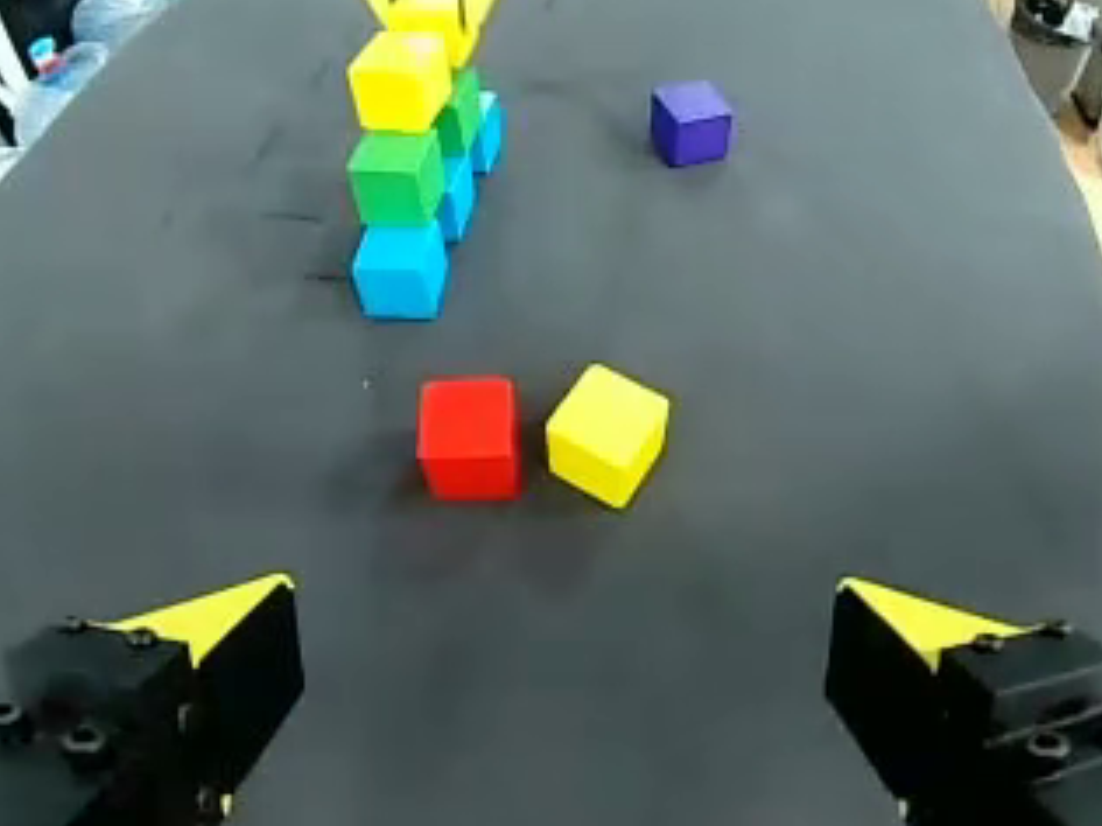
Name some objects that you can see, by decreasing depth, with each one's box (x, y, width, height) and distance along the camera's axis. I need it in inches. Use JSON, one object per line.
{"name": "plastic water bottle", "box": [14, 38, 94, 109], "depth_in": 47.5}
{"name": "purple cube", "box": [651, 80, 84, 88], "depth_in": 13.4}
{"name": "blue cube", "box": [434, 158, 42, 87], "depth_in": 12.6}
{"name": "green cube", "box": [434, 66, 49, 92], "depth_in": 12.2}
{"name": "blue cube", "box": [353, 220, 95, 102], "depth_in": 11.2}
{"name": "green cube", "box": [346, 133, 98, 95], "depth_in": 10.9}
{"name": "red cube", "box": [416, 378, 105, 122], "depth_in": 9.3}

